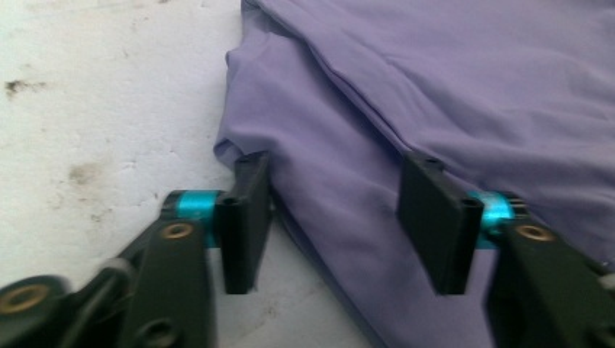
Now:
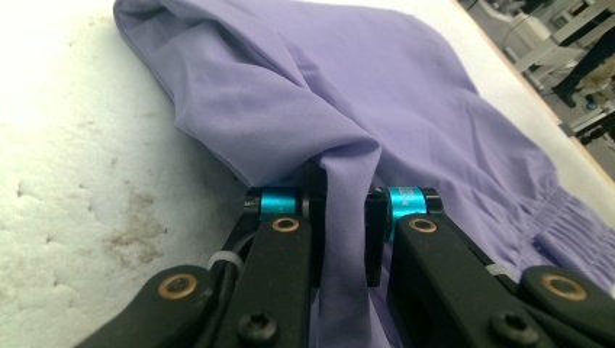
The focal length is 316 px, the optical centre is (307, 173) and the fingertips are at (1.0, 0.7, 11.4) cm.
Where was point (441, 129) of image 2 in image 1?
[583, 59]
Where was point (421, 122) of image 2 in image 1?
[554, 56]
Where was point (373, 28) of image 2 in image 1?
out of view
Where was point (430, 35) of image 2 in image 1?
out of view
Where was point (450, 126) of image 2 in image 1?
[595, 54]
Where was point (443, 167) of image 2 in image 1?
[588, 97]
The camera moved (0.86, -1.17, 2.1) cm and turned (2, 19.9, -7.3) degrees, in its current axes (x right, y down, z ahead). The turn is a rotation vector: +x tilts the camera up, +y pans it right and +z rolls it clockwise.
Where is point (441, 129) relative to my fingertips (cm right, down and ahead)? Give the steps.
Match in image 1: (583, 59)
Lens distortion: small
Without the rotation = (583, 59) rotated by (-2, -19.9, 7.3) degrees = (437, 115)
Disparity in y = 115 - 129 = -14 px
Pixels from centre = 115 - 173 = -58 px
Depth = (focal length × move down - pixels from centre × move ahead) / disparity = (316 × (-1.17) - (-58) × 2.1) / (-14) = (-369.72 - (-121.8)) / (-14) = -247.92 / (-14) = 17.7 cm
Right of the camera = (x - centre x) × depth / focal length = (441 - 307) × 17.7 / 316 = 7.5 cm
Down from the camera = (y - centre y) × depth / focal length = (129 - 173) × 17.7 / 316 = -2.5 cm
From the fingertips = (right, down, depth) - fingertips = (7.5, -2.5, 17.7) - (1.0, 0.7, 11.4) = (6.5, -3.2, 6.3) cm
Would closing now pinch that exact spot? no
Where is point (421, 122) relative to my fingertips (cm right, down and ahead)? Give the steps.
Match in image 1: (554, 56)
Lens distortion: small
Without the rotation = (554, 56) rotated by (-2, -19.9, 7.3) degrees = (418, 108)
Disparity in y = 108 - 122 = -14 px
Pixels from centre = 108 - 173 = -65 px
Depth = (focal length × move down - pixels from centre × move ahead) / disparity = (316 × (-1.17) - (-65) × 2.1) / (-14) = (-369.72 - (-136.5)) / (-14) = -233.22 / (-14) = 16.7 cm
Right of the camera = (x - centre x) × depth / focal length = (421 - 307) × 16.7 / 316 = 6.0 cm
Down from the camera = (y - centre y) × depth / focal length = (122 - 173) × 16.7 / 316 = -2.7 cm
From the fingertips = (right, down, depth) - fingertips = (6.0, -2.7, 16.7) - (1.0, 0.7, 11.4) = (5.0, -3.4, 5.3) cm
Would closing now pinch that exact spot? no
